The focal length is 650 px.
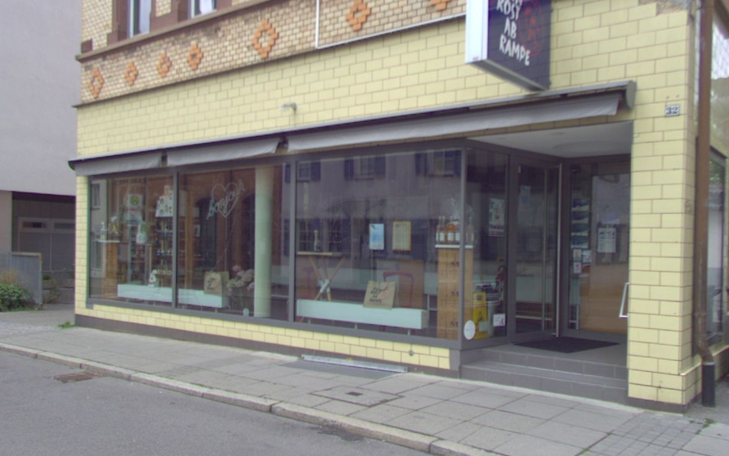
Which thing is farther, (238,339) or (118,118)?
(118,118)

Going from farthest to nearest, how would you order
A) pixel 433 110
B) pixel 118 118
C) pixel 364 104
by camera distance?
pixel 118 118, pixel 364 104, pixel 433 110

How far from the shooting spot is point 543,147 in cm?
801

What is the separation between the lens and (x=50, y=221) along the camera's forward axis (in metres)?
22.6

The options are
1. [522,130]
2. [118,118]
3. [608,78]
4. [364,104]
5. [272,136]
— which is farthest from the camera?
[118,118]

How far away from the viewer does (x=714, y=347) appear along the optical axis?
6.04 m

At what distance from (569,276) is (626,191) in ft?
10.4

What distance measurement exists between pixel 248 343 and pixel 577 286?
4539 millimetres

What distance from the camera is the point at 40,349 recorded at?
932cm

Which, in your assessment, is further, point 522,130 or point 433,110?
point 433,110

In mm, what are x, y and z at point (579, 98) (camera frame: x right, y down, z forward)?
(2014, -1180, 6277)

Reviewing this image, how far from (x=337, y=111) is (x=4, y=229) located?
44.5ft

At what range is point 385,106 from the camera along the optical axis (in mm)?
7798

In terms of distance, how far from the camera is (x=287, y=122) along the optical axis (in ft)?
28.6

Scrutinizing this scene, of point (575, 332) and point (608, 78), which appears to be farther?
point (575, 332)

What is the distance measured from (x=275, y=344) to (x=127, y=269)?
4471 millimetres

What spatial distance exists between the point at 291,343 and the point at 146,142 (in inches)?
173

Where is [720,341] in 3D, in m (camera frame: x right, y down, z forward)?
(3.23, 1.01, 6.07)

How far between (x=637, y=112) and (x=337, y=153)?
3516 millimetres

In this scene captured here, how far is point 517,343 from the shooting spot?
7682mm

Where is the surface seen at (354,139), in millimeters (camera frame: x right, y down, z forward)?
(-125, -1015, 7736)

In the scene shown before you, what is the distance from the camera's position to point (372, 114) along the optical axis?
25.1ft

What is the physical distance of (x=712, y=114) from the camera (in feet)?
19.9
